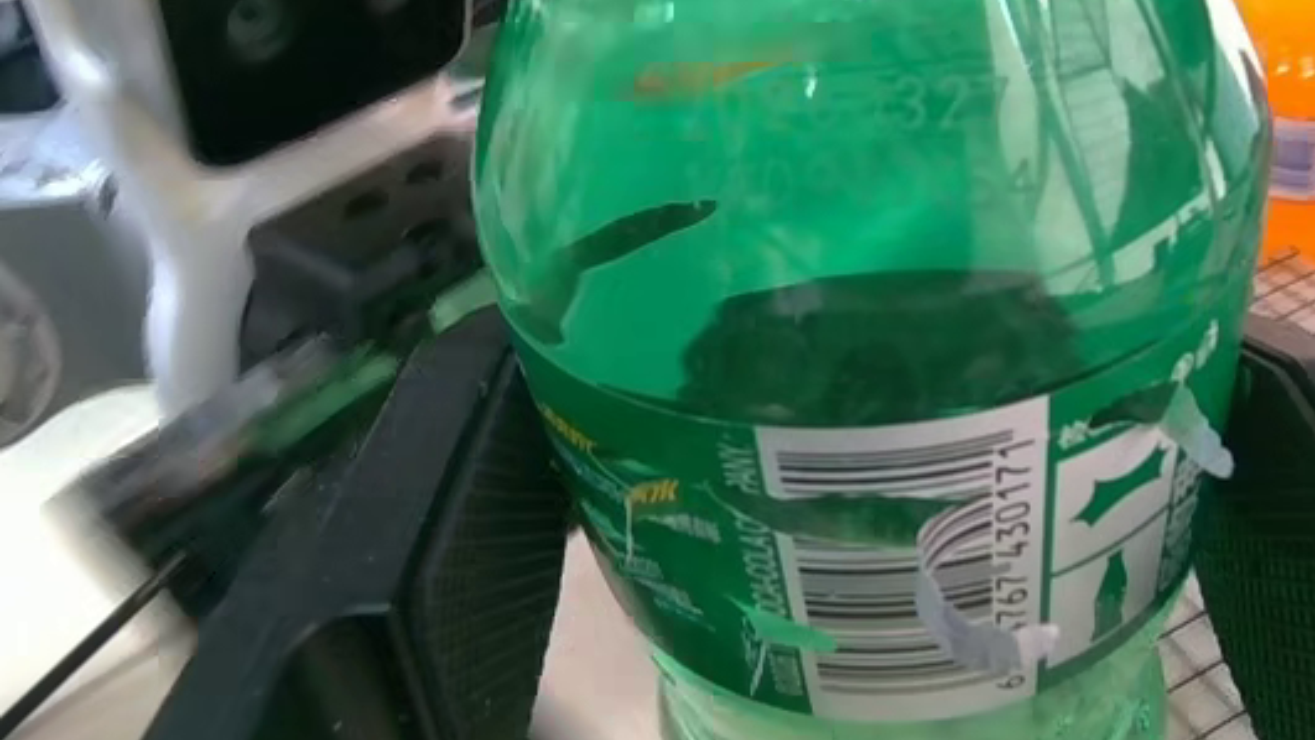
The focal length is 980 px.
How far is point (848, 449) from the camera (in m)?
0.059
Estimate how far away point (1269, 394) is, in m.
0.074
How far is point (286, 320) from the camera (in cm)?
12.7
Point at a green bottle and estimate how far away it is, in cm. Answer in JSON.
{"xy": [872, 431], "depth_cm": 5.8}
